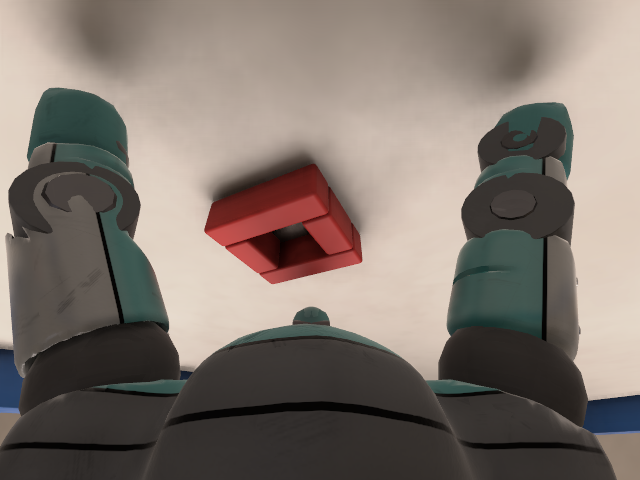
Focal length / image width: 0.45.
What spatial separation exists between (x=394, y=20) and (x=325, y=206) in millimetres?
68

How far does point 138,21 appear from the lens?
0.090 meters

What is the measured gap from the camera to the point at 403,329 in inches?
11.90

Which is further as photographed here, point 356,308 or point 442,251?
point 356,308

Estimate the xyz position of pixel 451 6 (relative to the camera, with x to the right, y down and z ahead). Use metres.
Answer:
(0.038, -0.068, 0.087)

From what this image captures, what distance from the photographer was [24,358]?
1.99 inches

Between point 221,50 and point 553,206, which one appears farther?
point 221,50

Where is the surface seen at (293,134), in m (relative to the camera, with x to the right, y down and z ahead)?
(-0.011, -0.043, 0.121)

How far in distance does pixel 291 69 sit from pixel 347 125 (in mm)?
29

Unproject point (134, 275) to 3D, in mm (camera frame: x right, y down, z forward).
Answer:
(-39, 7, 62)

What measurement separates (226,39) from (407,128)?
0.235ft

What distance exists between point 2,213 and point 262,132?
0.156 meters

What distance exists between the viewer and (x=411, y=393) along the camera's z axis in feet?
0.108

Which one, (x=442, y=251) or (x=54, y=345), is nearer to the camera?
(x=54, y=345)

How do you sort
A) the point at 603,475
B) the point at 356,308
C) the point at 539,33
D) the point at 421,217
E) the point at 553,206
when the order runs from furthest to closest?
the point at 356,308, the point at 421,217, the point at 539,33, the point at 553,206, the point at 603,475

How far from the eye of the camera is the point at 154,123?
0.386ft

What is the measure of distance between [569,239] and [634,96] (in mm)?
86

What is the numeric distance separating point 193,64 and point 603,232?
22.6cm

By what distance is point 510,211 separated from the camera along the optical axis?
0.070 metres

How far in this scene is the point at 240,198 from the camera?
0.142m

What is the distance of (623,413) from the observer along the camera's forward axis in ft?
1.992

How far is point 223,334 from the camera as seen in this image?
0.316 metres

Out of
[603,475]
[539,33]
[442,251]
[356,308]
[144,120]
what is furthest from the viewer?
[356,308]
